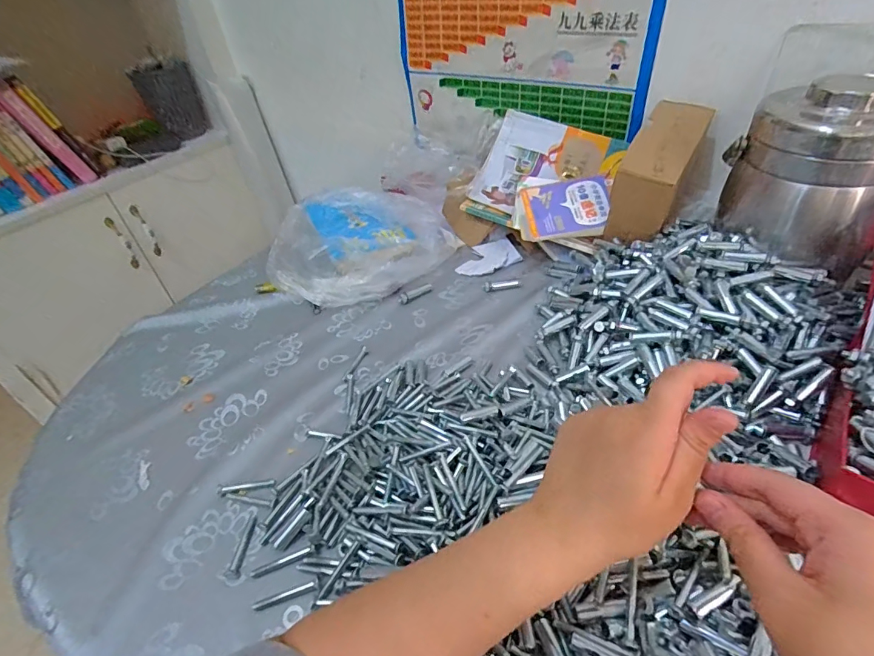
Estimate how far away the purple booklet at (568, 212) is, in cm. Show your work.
Opposite edges: (515, 216), (609, 207)
Real size ≈ 13.8 cm
Size in the image = √((609 - 515)² + (216 - 207)²) = 94 px
Focal length ≈ 460 px
Distance = focal length · real size / size in the image = 460 · 13.8 / 94 = 67.5 cm
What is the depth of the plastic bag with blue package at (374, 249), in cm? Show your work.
Opposite edges: (267, 275), (457, 238)
Real size ≈ 31.2 cm
Size in the image = √((457 - 267)² + (275 - 238)²) = 194 px
Distance = focal length · real size / size in the image = 460 · 31.2 / 194 = 74.0 cm
